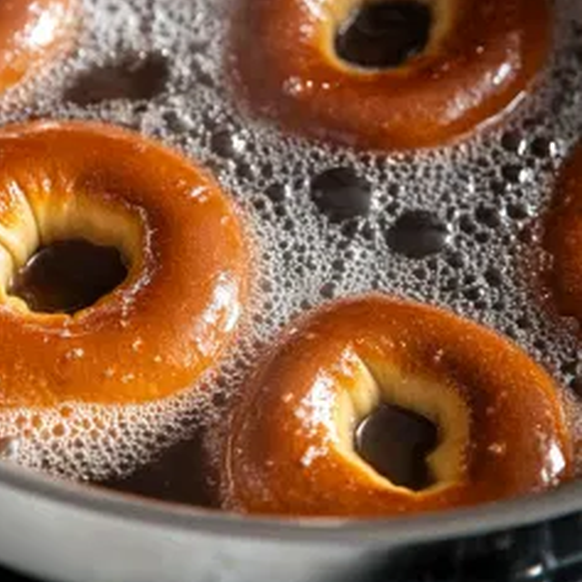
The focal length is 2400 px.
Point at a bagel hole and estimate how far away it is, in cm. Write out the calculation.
Position in the image: (69, 276)
Opposite edges: (11, 291), (126, 263)
Apparent size = √((126 − 11)² + (291 − 263)²) = 118 px
Actual size ≈ 3.2 cm
Depth = focal length × actual size ÷ apparent size = 2400 × 3.2 ÷ 118 = 65.1 cm
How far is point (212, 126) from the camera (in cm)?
67.9
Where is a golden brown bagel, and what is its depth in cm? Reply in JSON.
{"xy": [25, 212], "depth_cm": 64.5}
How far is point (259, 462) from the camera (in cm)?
58.6
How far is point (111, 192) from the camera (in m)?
0.64
